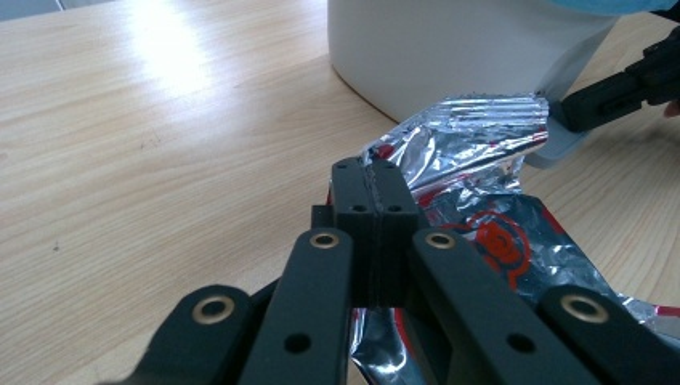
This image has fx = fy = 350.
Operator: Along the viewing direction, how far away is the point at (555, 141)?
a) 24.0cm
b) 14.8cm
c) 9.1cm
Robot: a
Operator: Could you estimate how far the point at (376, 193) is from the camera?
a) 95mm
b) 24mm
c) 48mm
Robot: a
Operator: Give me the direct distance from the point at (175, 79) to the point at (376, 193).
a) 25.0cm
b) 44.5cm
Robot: a
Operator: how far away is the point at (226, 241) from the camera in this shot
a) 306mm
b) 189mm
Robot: b
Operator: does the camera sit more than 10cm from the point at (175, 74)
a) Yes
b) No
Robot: a
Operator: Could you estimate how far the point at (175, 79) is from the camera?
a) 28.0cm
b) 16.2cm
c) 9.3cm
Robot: a
